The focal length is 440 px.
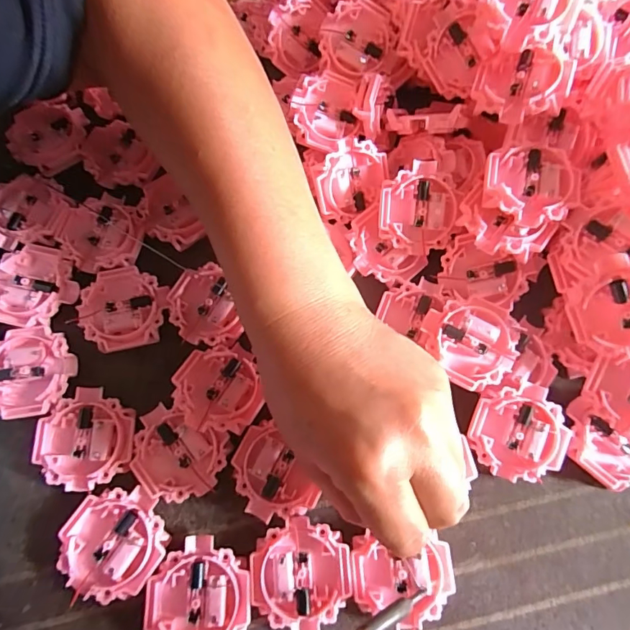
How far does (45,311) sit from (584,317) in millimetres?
310

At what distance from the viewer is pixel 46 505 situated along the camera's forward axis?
24.9 centimetres

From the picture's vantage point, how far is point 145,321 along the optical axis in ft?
0.886

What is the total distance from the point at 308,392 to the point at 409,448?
47 mm

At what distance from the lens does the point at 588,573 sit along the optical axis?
0.245 meters

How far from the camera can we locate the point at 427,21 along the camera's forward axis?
11.16 inches

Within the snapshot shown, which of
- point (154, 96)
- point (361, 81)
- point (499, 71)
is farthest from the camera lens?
point (361, 81)

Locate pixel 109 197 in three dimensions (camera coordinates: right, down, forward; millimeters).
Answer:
(-138, -79, 296)

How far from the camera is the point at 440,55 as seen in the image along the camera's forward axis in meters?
0.290

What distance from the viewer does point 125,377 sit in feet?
0.896

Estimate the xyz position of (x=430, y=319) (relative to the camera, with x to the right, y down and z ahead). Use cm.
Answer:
(6.9, 0.3, 26.2)

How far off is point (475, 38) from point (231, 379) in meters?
0.260

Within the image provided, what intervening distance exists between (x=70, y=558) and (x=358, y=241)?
0.779ft

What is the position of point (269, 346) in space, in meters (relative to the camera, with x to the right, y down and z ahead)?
(-0.021, 0.015, 0.206)

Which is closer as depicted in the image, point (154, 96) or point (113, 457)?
point (154, 96)

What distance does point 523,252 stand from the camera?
0.819 feet

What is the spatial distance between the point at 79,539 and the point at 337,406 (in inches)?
6.55

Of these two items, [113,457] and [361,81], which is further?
[361,81]

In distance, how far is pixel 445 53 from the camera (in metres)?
0.289

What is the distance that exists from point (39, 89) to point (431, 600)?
0.334m

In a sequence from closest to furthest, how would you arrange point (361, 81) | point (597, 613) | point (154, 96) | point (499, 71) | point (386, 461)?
point (386, 461) < point (154, 96) < point (597, 613) < point (499, 71) < point (361, 81)

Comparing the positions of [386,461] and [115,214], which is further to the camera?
[115,214]

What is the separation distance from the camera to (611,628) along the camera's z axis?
237 millimetres
